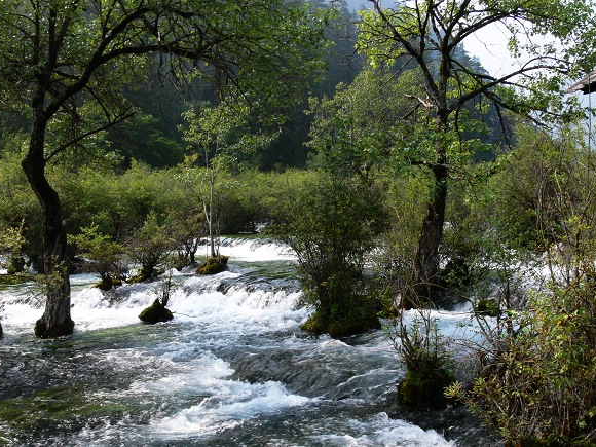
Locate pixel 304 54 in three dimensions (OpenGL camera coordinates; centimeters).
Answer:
(13, 322, -940)

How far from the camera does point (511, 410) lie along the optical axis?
14.9 ft

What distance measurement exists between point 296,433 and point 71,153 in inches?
379

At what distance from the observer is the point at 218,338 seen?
1141 cm

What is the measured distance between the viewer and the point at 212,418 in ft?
22.5

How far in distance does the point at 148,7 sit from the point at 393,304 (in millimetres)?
5893

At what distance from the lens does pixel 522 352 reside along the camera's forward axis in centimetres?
416

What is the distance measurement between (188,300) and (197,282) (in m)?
1.33

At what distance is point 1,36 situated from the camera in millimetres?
9963

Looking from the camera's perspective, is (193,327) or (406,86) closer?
(193,327)

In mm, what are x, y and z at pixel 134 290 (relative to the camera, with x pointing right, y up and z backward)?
(-5487, -2237, -16476)

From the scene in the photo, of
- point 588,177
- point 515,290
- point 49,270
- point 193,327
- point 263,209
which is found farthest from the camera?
point 263,209

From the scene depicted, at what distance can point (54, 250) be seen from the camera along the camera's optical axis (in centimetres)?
1057

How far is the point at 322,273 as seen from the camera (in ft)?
34.9

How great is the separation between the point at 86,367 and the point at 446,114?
30.5 ft

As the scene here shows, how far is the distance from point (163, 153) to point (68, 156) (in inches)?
1531

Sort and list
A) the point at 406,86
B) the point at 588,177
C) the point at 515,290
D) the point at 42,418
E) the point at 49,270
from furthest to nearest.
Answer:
the point at 406,86 → the point at 49,270 → the point at 42,418 → the point at 515,290 → the point at 588,177

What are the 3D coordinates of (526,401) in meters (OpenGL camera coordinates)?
(2.06, -1.60, -4.42)

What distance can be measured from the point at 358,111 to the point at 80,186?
15.0 meters

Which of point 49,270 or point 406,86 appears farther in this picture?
point 406,86

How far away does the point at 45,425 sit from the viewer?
6608mm

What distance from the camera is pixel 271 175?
144ft

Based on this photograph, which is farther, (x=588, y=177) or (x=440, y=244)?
(x=440, y=244)
